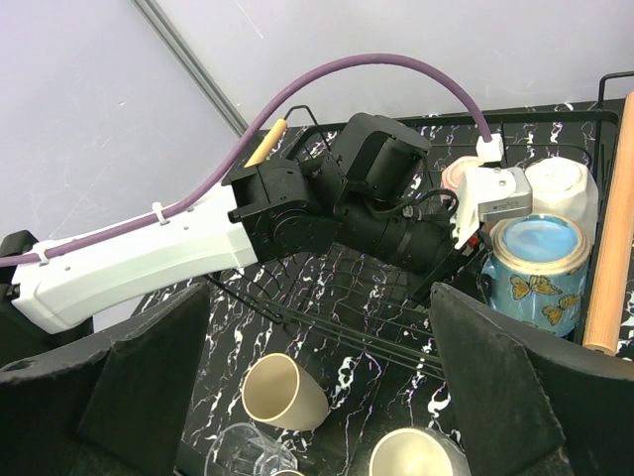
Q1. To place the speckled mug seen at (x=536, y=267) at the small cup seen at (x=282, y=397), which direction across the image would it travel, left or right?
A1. left

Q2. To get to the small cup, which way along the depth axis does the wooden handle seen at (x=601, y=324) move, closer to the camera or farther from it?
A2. farther

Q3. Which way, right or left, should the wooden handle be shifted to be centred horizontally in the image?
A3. left

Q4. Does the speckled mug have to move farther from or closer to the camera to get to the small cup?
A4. farther

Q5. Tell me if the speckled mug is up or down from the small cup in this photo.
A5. up

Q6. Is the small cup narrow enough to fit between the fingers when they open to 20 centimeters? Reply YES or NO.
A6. YES

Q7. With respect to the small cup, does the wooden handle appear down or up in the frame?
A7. up

